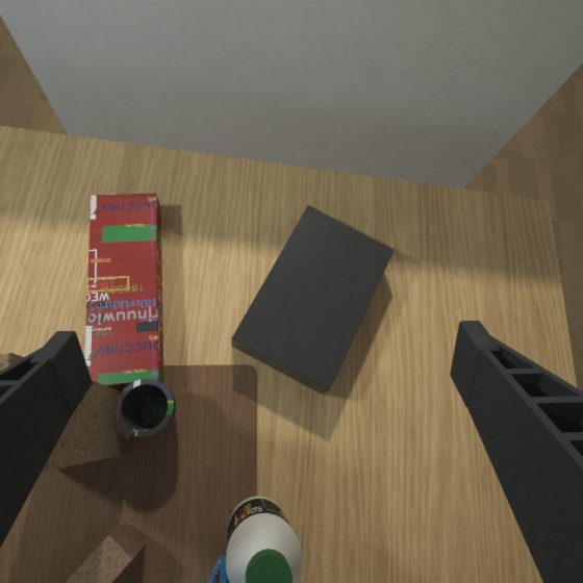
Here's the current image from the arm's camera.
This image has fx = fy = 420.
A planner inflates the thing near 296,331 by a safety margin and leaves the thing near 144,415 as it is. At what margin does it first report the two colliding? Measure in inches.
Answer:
3.0 inches.
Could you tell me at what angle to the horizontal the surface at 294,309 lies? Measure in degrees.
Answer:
0 degrees.
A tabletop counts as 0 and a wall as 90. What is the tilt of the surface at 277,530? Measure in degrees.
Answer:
63 degrees.
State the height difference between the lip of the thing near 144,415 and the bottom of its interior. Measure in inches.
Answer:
2.0 inches.
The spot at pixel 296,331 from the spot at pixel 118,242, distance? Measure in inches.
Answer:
8.4 inches.
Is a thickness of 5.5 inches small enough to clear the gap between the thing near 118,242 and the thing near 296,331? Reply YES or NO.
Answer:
NO.
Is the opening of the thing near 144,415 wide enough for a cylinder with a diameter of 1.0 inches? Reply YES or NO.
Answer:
YES.
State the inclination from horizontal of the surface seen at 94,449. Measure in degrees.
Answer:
90 degrees.
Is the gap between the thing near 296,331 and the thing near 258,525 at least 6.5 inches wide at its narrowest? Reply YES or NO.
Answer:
NO.
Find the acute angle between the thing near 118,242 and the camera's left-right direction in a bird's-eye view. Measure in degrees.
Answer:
84 degrees.
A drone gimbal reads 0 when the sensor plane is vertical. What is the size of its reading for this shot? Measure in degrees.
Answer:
70 degrees.
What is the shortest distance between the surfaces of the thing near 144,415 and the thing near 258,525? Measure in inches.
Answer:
4.0 inches.
